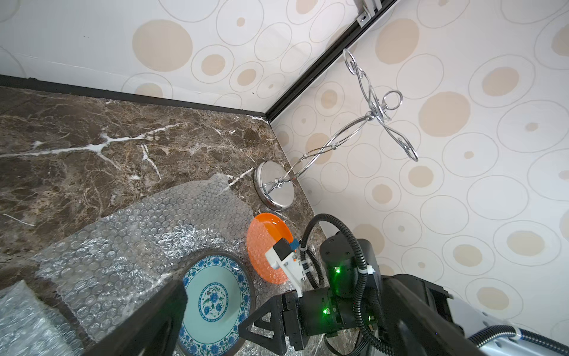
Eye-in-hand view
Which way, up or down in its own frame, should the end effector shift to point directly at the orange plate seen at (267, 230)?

down

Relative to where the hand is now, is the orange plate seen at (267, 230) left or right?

left

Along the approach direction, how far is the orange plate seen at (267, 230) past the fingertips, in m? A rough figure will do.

0.31m

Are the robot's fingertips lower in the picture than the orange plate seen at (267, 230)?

yes

